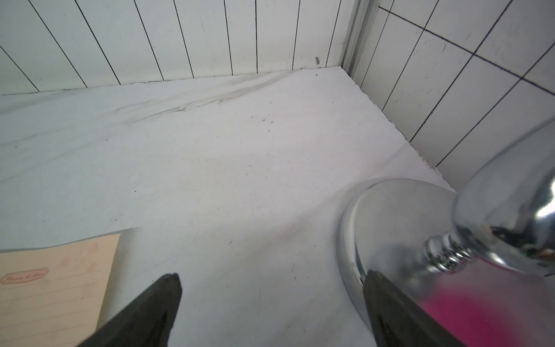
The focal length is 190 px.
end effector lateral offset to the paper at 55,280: Left by 17.2 centimeters
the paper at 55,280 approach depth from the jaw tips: 3.8 centimeters
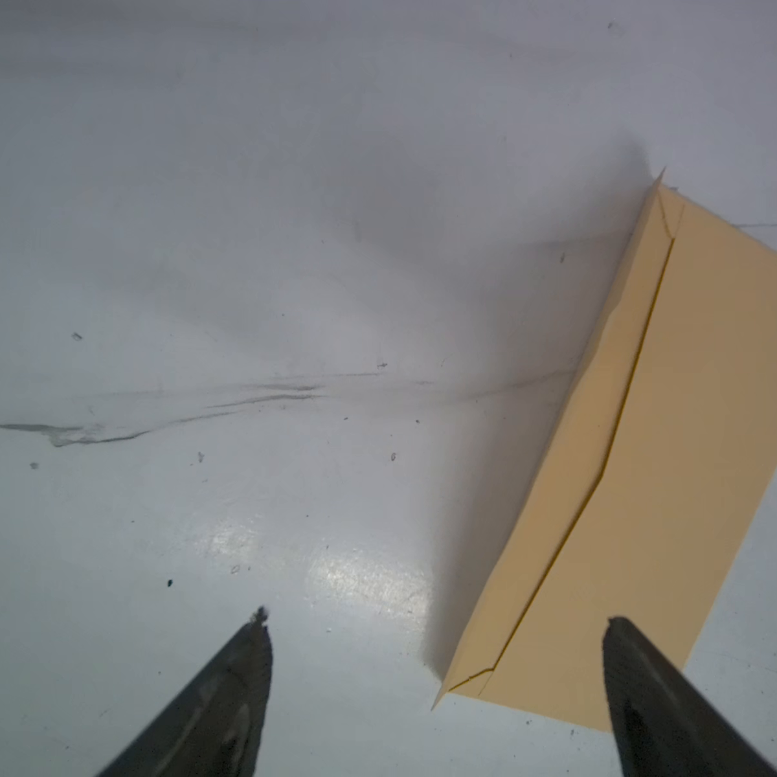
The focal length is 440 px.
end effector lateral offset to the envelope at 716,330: Right by 13.4 centimeters
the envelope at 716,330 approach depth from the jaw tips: 12.0 centimeters
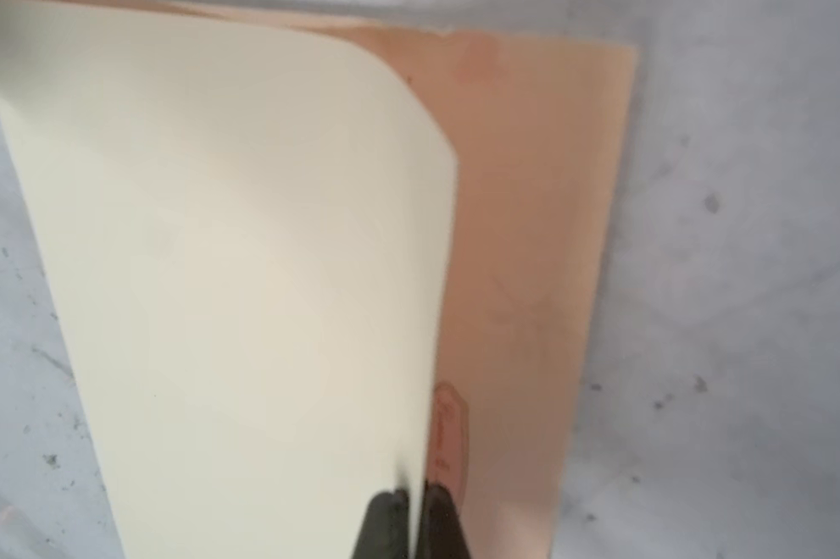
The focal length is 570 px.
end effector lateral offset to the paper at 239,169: Left by 2.7 centimeters
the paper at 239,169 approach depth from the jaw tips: 1.8 centimeters
